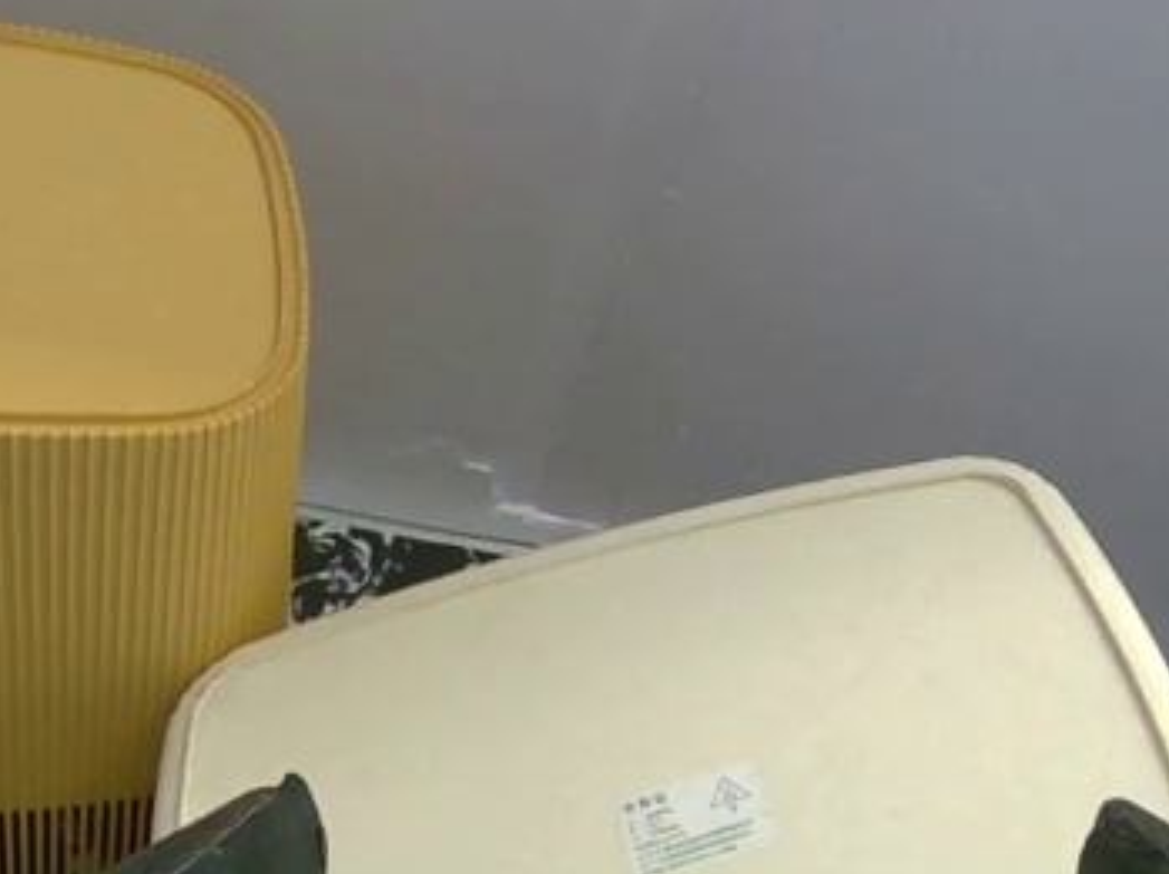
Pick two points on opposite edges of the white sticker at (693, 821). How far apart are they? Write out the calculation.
Physical size ≈ 4.5 cm
Opposite edges: (628, 842), (765, 799)
Size in pixels = √((765 - 628)² + (842 - 799)²) = 144 px
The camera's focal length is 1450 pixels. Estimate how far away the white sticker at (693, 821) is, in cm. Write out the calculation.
Distance = focal length · physical size / size in pixels = 1450 · 4.5 / 144 = 45.3 cm
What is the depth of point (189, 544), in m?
0.475
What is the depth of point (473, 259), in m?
0.733
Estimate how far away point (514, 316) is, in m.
0.762
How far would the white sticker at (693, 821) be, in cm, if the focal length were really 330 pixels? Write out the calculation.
Distance = focal length · physical size / size in pixels = 330 · 4.5 / 144 = 10.3 cm
